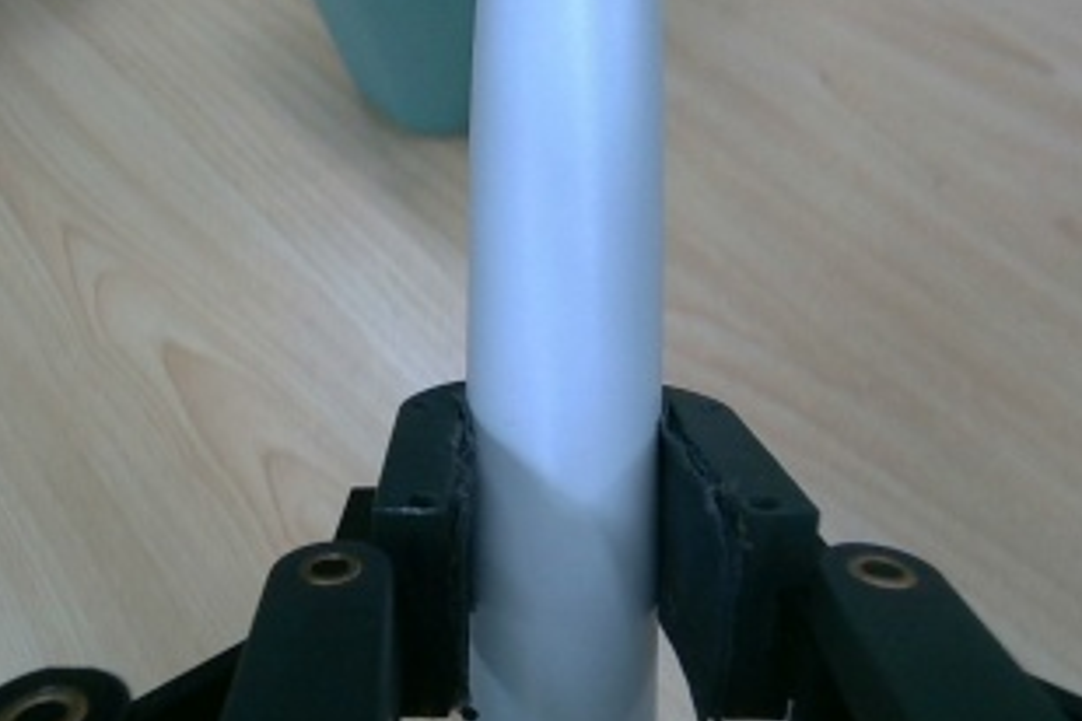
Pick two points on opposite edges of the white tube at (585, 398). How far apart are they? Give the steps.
Actual span ≈ 2.3 cm
Edge pixels: (470, 398), (660, 398)
Span in the image = 660 - 470 = 190 px
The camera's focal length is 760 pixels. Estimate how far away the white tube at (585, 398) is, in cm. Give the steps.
Distance from the camera = focal length × actual span / span in the image = 760 × 2.3 / 190 = 9.2 cm
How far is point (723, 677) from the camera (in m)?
0.076
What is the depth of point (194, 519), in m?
0.224
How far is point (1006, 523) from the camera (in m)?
0.198
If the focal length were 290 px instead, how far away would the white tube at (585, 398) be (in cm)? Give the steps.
Distance from the camera = focal length × actual span / span in the image = 290 × 2.3 / 190 = 3.5 cm
